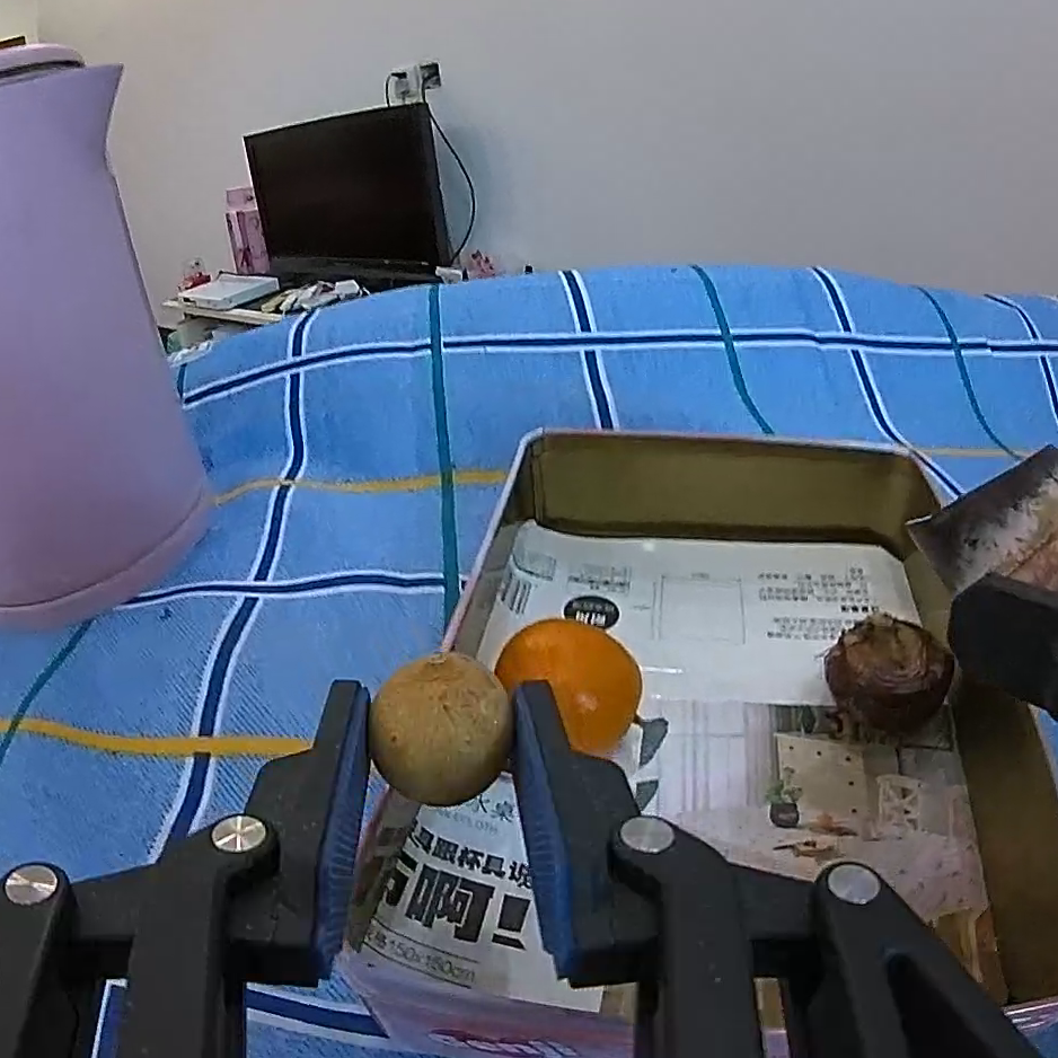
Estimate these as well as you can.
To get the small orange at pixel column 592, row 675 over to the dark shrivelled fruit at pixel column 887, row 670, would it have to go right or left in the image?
right
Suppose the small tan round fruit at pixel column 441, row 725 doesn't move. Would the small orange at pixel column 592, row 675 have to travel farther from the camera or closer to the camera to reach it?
closer
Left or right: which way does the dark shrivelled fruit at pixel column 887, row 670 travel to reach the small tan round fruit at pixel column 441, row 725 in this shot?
left
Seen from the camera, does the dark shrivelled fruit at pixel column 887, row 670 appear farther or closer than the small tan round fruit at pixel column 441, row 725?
farther
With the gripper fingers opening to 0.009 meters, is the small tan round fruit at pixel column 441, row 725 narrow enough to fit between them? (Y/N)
N
